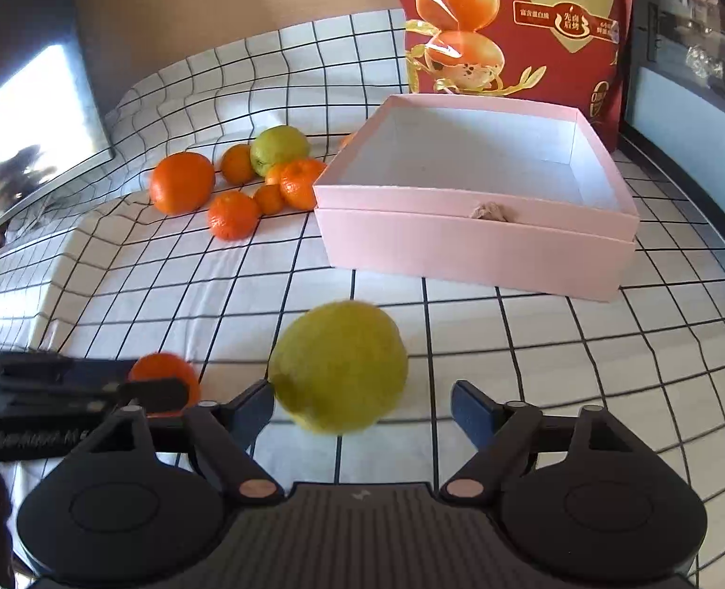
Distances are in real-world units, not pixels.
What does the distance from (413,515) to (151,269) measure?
0.344 m

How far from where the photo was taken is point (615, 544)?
33mm

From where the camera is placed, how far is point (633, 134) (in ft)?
0.979

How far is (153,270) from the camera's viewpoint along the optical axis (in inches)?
11.97

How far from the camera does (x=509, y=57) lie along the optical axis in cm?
27.3

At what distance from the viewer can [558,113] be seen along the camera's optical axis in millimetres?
277

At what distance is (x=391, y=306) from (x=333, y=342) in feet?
0.346

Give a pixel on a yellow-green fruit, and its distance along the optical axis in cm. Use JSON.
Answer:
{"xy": [338, 367], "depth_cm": 12.2}

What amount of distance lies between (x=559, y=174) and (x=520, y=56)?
0.129m

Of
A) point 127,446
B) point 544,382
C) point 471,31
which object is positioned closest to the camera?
point 127,446

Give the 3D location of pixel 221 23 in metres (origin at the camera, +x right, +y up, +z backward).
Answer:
(-0.190, 0.370, -0.344)

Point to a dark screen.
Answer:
(28,125)

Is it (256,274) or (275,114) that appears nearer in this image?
(256,274)

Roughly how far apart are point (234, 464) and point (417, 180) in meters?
0.303

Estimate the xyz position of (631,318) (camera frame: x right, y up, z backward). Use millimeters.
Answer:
(179, -15, -184)

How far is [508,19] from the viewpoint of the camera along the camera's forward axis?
244mm

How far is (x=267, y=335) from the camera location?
0.739ft

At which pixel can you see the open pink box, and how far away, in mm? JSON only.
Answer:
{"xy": [476, 248], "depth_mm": 204}

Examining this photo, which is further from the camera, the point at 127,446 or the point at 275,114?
the point at 275,114

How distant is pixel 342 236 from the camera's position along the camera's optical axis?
23.2cm
